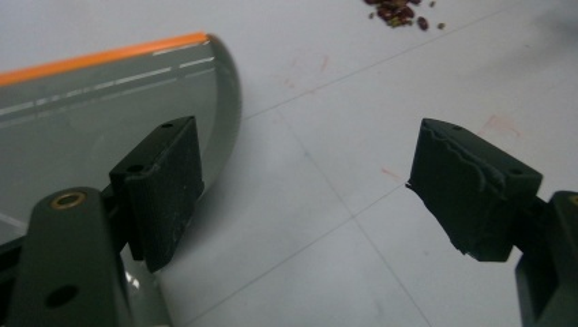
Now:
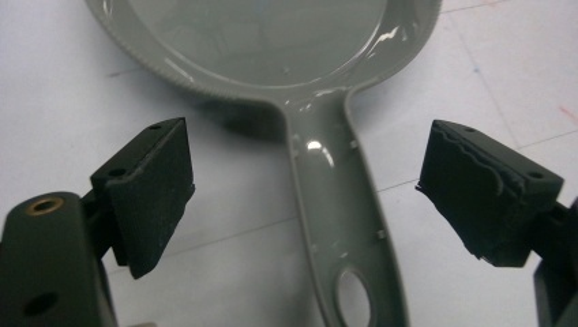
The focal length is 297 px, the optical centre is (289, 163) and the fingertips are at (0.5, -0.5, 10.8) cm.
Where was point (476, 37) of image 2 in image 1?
[302, 124]
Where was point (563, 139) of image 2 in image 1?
[389, 198]
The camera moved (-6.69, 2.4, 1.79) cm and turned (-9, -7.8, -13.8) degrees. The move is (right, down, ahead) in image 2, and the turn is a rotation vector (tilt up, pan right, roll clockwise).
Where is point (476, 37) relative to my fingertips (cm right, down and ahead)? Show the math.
Same point in image 1: (302, 124)
Lens distortion: small
With the camera's turn undone = (302, 124) rotated by (9, 7.8, 13.8) degrees = (359, 84)
Parallax in x = 359 - 476 = -117 px
Pixels from centre = 359 - 289 = 70 px
Depth = (focal length * move right - pixels from centre * move ahead) / parallax = (297 * (-6.69) - 70 * 1.79) / (-117) = (-1986.93 - 125.3) / (-117) = -2112.23 / (-117) = 18.1 cm
Right of the camera ≈ 11.5 cm
Down from the camera ≈ -7.8 cm
Offset = (right, down, depth) - fingertips = (11.5, -7.8, 18.1) - (0.5, -0.5, 10.8) = (11.0, -7.3, 7.3) cm
Would the fingertips close on that exact spot? no
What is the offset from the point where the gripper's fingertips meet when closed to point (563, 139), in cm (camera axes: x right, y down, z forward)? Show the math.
Same point in image 1: (389, 198)
Lens distortion: small
With the camera's turn undone = (389, 198) rotated by (9, 7.8, 13.8) degrees = (428, 181)
Parallax in x = 428 - 563 = -135 px
Pixels from centre = 428 - 289 = 139 px
Depth = (focal length * move right - pixels from centre * move ahead) / parallax = (297 * (-6.69) - 139 * 1.79) / (-135) = (-1986.93 - 248.81) / (-135) = -2235.74 / (-135) = 16.6 cm
Right of the camera ≈ 15.5 cm
Down from the camera ≈ -1.4 cm
Offset = (right, down, depth) - fingertips = (15.5, -1.4, 16.6) - (0.5, -0.5, 10.8) = (15.0, -0.9, 5.8) cm
Would the fingertips close on that exact spot? no
